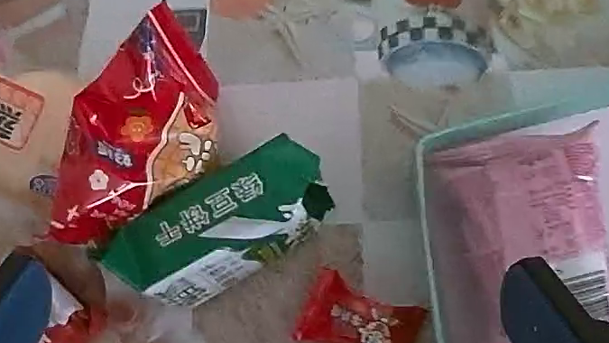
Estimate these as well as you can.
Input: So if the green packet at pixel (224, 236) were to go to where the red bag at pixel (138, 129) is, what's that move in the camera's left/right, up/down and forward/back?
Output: Left by 1.1 in, up by 1.3 in, forward by 0.3 in.
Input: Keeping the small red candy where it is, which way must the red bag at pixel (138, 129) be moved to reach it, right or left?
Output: Right.
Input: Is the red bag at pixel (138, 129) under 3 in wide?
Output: Yes.
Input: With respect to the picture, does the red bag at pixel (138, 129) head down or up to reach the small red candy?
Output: Down.
